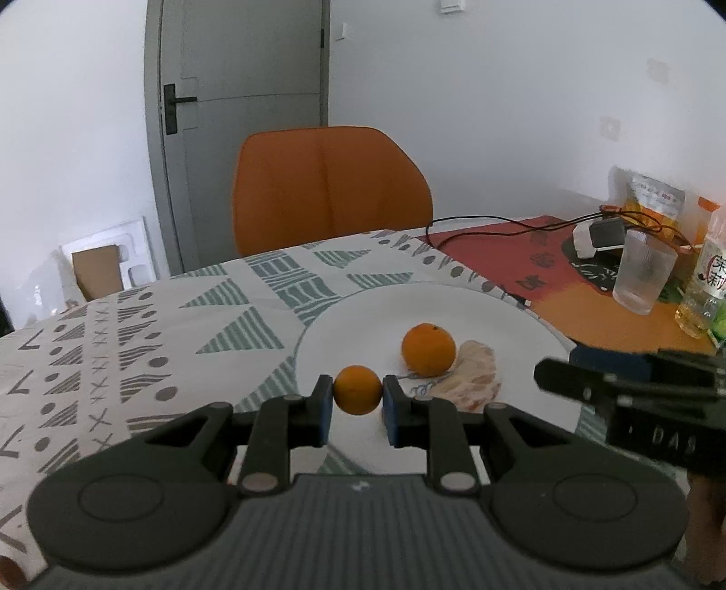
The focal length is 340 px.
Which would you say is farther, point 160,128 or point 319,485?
point 160,128

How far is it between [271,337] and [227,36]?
60.74 inches

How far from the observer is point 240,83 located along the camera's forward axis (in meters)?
1.232

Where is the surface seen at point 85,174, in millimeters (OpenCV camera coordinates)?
(-1201, -562, 1026)

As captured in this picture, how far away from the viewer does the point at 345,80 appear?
4.318ft

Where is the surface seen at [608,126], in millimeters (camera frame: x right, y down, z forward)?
(564, -402, 532)

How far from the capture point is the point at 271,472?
0.063 m

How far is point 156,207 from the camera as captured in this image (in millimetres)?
1295

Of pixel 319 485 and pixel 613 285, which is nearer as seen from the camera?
pixel 319 485

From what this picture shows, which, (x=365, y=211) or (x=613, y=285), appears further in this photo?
(x=365, y=211)

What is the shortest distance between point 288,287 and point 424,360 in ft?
0.609

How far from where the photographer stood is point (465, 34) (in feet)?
2.441

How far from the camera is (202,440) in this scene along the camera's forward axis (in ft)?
0.235

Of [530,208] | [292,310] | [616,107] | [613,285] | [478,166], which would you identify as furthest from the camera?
[478,166]

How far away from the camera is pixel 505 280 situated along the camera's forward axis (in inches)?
16.57

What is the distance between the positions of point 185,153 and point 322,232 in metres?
1.018

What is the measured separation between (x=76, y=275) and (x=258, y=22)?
56.40 inches

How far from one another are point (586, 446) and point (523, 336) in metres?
0.215

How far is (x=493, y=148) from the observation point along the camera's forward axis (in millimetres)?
846

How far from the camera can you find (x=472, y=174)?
0.949 metres

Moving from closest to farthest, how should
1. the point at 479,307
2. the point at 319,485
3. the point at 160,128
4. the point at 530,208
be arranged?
the point at 319,485
the point at 479,307
the point at 530,208
the point at 160,128

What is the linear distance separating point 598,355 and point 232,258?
167.6 cm

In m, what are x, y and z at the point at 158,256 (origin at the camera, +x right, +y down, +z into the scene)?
(-0.964, -0.222, 1.398)
